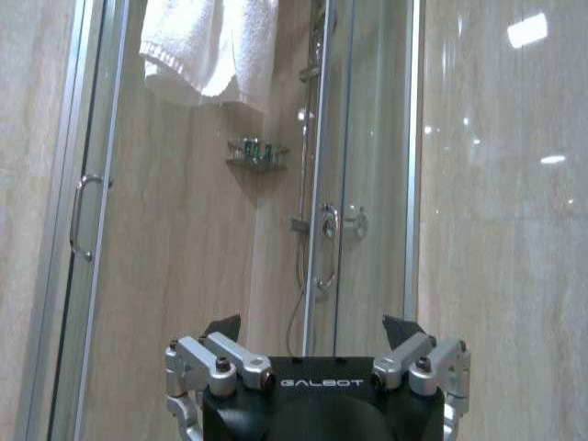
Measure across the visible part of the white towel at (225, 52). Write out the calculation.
True size ≈ 22.9 cm
Edge pixels: (141, 46), (273, 56)
Apparent size = √((273 - 141)² + (56 - 46)²) = 132 px
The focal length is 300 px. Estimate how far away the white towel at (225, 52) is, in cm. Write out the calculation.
Distance = focal length × true size / apparent size = 300 × 22.9 / 132 = 52.0 cm
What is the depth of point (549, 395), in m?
0.704
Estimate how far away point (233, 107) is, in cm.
151.4
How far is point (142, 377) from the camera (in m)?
1.186
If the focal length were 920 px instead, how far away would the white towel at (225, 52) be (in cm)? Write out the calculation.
Distance = focal length × true size / apparent size = 920 × 22.9 / 132 = 159.6 cm
